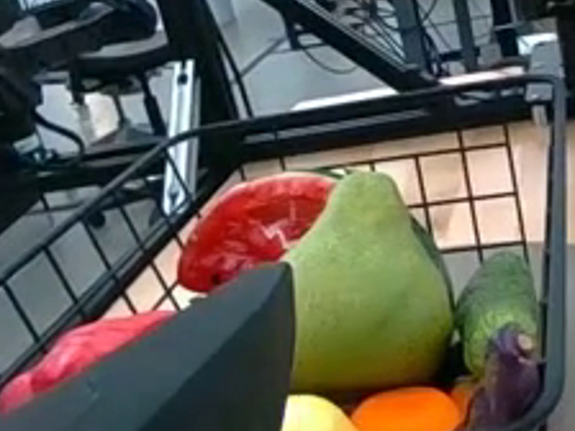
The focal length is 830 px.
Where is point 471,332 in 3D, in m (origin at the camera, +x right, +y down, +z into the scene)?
(0.078, 0.050, 0.346)

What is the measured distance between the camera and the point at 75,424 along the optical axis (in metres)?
0.069

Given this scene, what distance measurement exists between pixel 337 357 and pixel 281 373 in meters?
0.242

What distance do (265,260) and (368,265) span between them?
96 mm

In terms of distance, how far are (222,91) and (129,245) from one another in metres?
0.215

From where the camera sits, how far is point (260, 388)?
93 mm

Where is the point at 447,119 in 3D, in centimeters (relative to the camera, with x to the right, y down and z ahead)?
(15.9, -9.5, 79.9)

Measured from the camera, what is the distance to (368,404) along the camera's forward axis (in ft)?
1.052

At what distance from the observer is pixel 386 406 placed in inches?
12.39

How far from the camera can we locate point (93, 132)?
3.574 ft

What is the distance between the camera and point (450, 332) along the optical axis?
35.7 centimetres

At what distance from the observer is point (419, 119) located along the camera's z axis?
0.810m

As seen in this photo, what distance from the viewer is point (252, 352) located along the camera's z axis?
90 mm

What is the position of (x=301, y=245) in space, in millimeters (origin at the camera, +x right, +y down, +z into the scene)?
(8, 12, 353)

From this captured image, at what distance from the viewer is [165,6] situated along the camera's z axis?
2.766 ft
